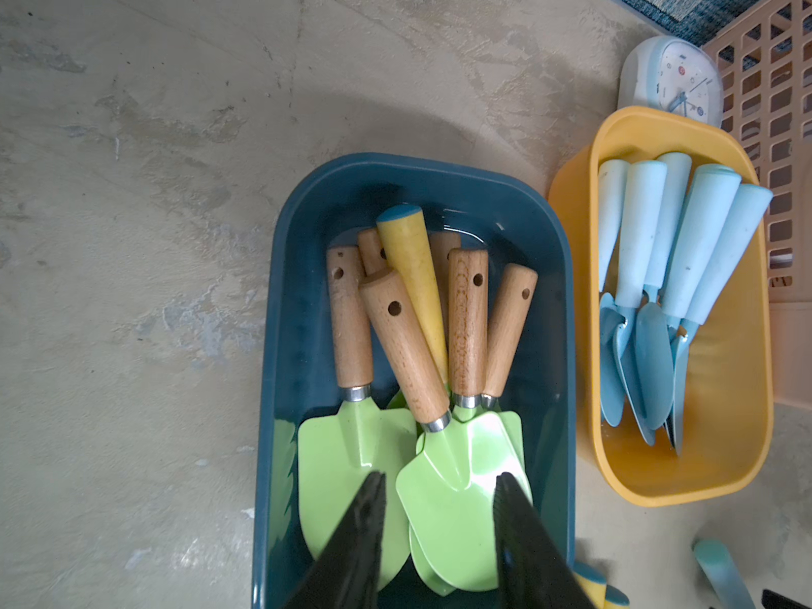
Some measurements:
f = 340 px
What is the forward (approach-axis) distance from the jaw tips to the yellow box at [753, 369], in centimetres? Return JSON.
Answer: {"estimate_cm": 14.3}
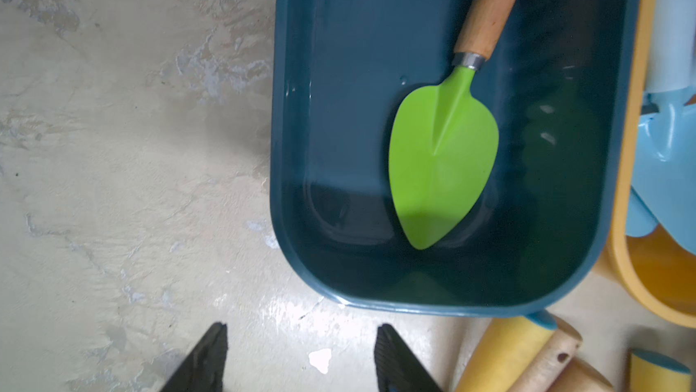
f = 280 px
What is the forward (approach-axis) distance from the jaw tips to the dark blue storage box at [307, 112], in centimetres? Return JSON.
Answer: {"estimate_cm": 12.6}
